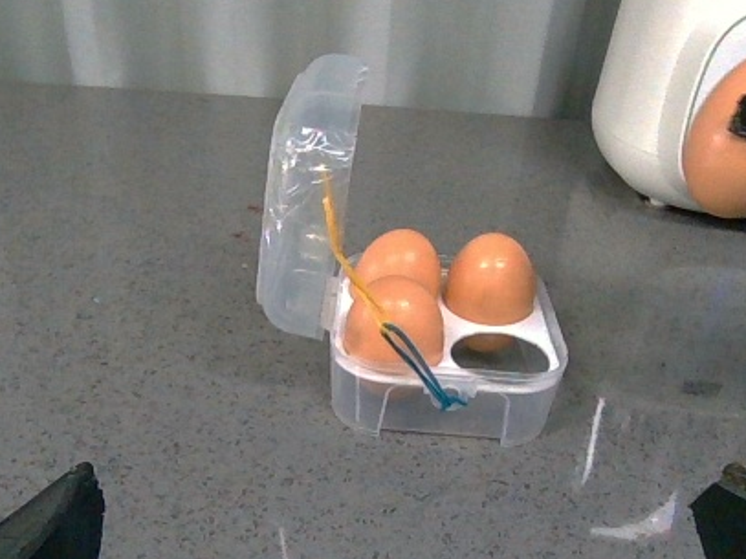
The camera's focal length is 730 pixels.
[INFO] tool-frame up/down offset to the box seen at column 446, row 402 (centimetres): down by 9.7
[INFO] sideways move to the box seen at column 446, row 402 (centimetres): right by 3.5
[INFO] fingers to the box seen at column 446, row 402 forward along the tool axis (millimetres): 160
